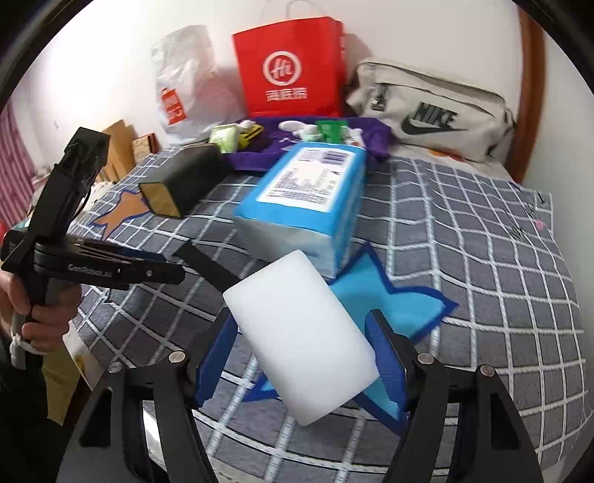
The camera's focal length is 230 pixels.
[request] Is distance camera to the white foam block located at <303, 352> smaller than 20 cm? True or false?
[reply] True.
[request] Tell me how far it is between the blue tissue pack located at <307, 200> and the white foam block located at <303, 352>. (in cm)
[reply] 12.1 cm.
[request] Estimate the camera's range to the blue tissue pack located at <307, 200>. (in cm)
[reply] 18.2 cm.
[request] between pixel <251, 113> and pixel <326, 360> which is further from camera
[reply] Pixel <251, 113>.
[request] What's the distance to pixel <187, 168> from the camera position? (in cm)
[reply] 26.9 cm.
